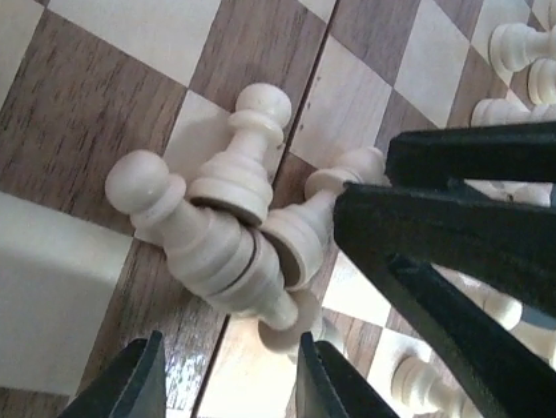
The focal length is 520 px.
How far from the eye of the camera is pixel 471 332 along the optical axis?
10.5cm

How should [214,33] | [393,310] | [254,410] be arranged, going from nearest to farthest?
[214,33] < [254,410] < [393,310]

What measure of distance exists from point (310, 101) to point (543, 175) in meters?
0.050

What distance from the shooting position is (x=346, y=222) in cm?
11.3

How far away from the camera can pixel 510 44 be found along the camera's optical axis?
0.170 metres

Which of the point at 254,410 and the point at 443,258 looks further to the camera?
the point at 254,410

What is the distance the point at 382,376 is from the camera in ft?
0.517

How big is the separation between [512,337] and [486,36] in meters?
0.106

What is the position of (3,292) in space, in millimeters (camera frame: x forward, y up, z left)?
(82, -14, 45)

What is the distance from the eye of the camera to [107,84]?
8.9 centimetres

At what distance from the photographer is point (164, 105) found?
0.319ft

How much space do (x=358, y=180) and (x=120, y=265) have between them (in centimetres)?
5.6

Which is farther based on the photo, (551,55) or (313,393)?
(551,55)

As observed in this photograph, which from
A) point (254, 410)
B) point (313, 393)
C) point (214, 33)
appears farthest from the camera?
point (254, 410)

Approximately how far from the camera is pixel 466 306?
10.7 centimetres

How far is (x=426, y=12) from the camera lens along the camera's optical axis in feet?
0.488

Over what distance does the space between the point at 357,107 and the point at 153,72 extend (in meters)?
0.058

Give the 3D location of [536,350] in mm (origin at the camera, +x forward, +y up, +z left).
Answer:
(169, -43, -79)

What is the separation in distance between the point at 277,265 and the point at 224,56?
1.70 inches

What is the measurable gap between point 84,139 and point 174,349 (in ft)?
0.152

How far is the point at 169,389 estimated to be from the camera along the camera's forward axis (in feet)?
0.350

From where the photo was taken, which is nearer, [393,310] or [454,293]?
[454,293]

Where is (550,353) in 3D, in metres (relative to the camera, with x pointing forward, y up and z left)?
(0.163, -0.043, -0.080)
